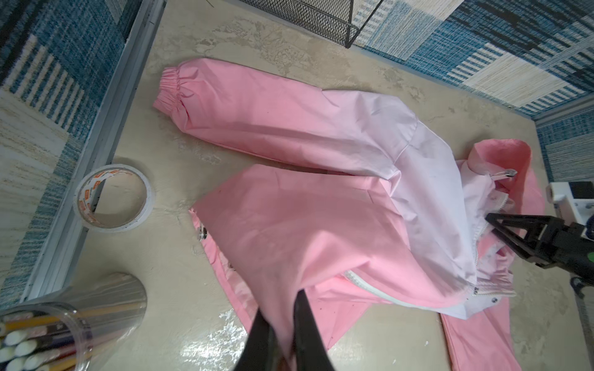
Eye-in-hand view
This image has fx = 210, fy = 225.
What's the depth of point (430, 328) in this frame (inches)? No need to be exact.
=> 16
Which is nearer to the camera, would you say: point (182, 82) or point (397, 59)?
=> point (182, 82)
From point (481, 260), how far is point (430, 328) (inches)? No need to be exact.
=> 7
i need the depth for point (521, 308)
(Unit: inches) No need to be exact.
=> 19
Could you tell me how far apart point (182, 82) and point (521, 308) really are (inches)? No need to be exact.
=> 34
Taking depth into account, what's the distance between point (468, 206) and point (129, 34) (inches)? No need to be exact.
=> 30
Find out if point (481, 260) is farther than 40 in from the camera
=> no
